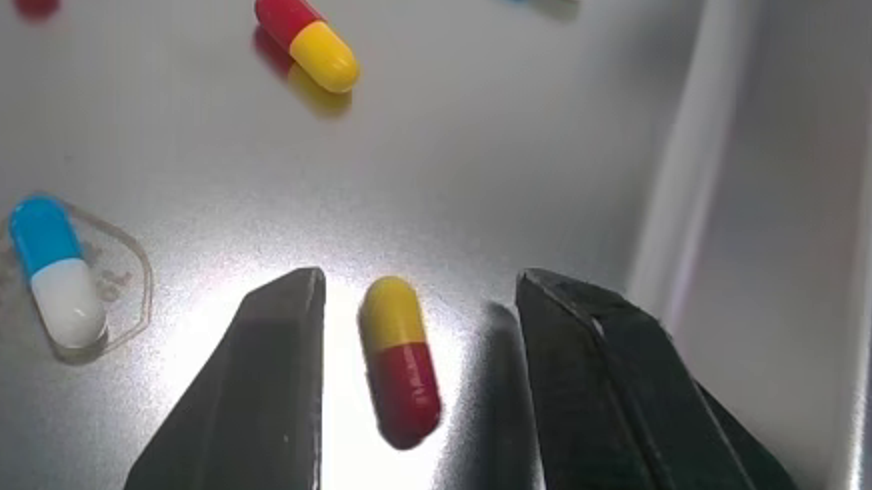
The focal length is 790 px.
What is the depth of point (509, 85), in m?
0.127
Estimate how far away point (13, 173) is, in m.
0.108
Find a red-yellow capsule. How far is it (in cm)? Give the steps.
Position in the image: (403, 379)
Edges: (381, 278), (416, 442)
Span in pixels = √((416 − 381)² + (442 − 278)²) = 168 px
True span ≈ 2.1 cm
Depth = focal length × true span / span in pixels = 790 × 2.1 / 168 = 9.9 cm
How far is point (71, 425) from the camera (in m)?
0.094
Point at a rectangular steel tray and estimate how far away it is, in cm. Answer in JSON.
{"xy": [715, 141], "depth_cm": 12.4}
